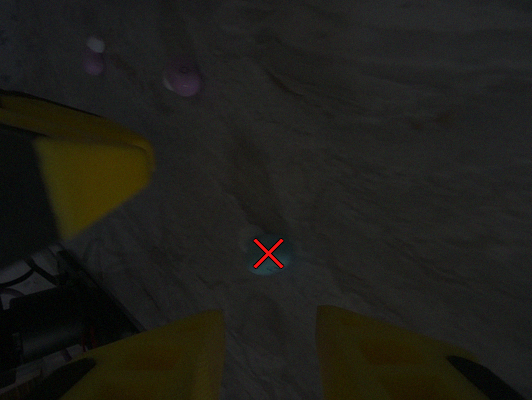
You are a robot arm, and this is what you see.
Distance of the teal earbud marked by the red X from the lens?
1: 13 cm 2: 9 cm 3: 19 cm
1
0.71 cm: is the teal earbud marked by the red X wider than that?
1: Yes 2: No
1
